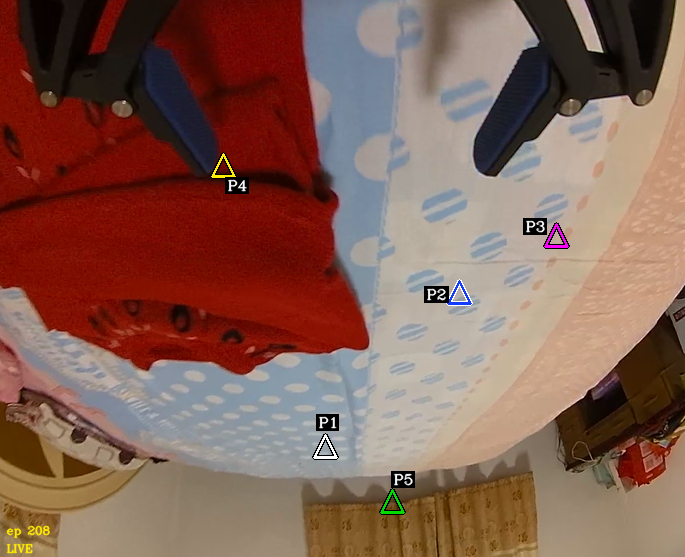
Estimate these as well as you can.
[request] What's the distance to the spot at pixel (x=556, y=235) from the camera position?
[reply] 20 centimeters
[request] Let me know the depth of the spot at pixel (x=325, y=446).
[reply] 60 centimeters
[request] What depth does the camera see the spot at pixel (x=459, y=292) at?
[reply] 25 centimeters
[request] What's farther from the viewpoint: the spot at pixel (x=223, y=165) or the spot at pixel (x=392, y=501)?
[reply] the spot at pixel (x=392, y=501)
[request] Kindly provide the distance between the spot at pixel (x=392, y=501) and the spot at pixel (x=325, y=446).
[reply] 150 centimeters
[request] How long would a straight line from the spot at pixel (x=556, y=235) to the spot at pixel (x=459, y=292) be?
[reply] 10 centimeters
